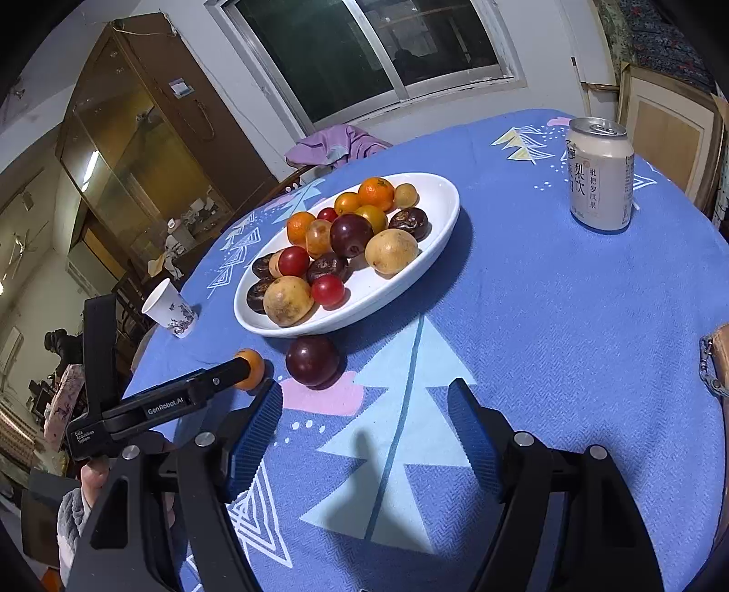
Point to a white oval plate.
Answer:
(438, 219)

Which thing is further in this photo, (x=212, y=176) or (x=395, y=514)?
(x=212, y=176)

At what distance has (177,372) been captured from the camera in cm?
33.0

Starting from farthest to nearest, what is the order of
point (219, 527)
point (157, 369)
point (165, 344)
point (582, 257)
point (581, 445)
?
point (165, 344), point (157, 369), point (582, 257), point (581, 445), point (219, 527)

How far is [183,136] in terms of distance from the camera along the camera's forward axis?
83.4 cm

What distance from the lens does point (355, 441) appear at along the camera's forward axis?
168 millimetres

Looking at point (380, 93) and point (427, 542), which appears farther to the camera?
point (380, 93)

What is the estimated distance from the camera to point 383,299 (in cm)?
19.1

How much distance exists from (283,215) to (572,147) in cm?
49.1

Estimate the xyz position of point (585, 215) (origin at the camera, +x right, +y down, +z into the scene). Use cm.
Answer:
(18.8, -8.2, 17.6)

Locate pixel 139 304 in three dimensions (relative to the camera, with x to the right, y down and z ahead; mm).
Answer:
(-1617, -44, 1516)

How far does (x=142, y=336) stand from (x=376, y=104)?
221.6cm

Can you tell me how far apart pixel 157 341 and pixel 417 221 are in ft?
1.659

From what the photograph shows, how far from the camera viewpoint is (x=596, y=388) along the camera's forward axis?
115mm

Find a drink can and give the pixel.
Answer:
(600, 176)

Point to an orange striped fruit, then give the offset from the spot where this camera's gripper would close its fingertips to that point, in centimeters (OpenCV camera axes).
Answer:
[255, 368], offset (-9.2, 1.1, 8.7)

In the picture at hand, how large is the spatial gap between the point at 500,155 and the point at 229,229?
64.9 centimetres

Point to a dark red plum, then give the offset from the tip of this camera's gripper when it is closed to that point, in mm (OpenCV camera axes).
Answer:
(312,361), offset (-39, -1, 64)

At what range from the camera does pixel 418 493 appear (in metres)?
0.129

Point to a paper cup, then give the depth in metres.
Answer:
(170,308), 0.357 metres

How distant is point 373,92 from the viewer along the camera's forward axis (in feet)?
3.600

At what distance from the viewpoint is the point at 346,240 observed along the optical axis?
0.773ft
